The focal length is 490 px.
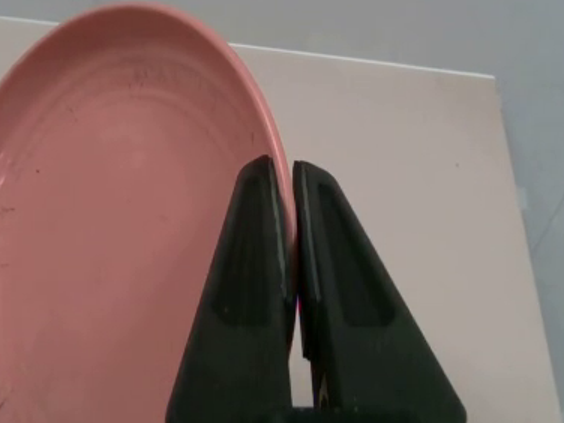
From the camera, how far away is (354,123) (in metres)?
0.642

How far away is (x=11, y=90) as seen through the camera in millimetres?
178

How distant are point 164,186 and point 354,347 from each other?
0.097 metres

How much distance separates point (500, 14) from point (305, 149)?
1.058 feet

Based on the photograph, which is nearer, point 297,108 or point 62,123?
point 62,123

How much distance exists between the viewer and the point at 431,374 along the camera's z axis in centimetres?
7.7

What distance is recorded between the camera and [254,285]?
8.8cm

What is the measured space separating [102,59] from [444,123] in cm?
54.4

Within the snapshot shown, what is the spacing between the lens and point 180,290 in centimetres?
14.7

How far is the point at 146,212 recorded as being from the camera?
0.160m

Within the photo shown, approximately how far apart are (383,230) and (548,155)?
1.389 feet

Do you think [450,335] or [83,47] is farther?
[450,335]

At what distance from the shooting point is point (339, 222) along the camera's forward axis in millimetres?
104

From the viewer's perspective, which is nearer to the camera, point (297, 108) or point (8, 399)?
point (8, 399)

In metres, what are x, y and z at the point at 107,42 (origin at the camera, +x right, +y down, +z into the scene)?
(-0.061, -0.059, 0.164)

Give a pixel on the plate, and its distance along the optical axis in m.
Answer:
[86, 221], 0.174 m

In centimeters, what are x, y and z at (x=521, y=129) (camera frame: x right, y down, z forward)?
(35.6, -12.3, 75.3)

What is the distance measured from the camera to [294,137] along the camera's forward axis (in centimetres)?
61.6
